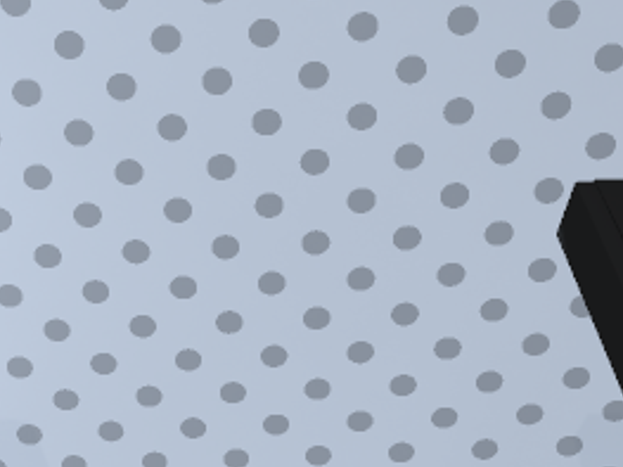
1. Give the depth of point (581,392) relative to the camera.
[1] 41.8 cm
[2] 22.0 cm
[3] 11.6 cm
2
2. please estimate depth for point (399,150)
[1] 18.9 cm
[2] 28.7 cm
1
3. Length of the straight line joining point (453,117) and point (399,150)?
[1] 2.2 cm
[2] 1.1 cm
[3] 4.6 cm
2
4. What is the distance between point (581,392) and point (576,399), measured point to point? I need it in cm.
0.2 cm
